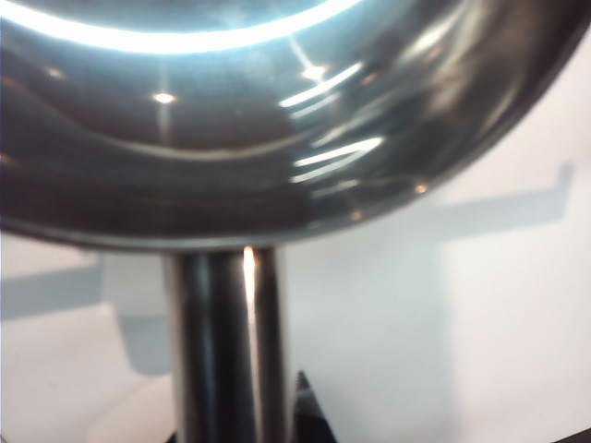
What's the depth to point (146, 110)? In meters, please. 0.098 meters
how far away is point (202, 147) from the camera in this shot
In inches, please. 4.1 inches
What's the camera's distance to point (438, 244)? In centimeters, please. 13.3 centimeters
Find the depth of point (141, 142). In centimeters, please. 10.0 centimeters
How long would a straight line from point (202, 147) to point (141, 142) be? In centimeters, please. 1.4 centimeters
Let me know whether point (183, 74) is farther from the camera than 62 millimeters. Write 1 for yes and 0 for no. 1
